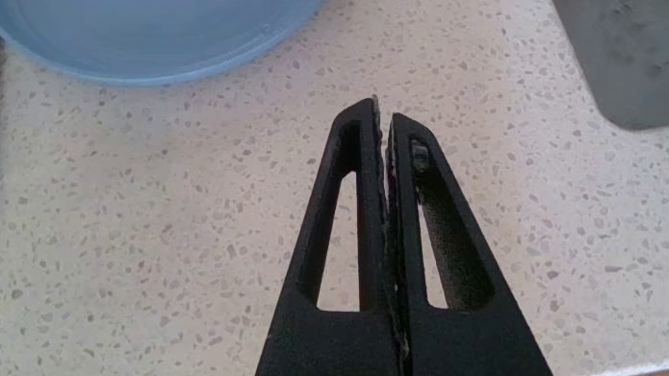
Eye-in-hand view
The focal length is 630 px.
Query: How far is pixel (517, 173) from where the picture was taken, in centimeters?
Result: It's about 28.4 centimeters away.
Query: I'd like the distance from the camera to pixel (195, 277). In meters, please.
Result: Depth: 0.271 meters.
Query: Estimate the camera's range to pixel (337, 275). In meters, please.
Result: Roughly 0.270 meters from the viewpoint.
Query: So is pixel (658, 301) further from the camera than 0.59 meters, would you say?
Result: No.
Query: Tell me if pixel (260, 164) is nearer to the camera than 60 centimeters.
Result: Yes.
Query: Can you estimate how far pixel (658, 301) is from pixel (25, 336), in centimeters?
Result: Roughly 26.5 centimeters in a straight line.
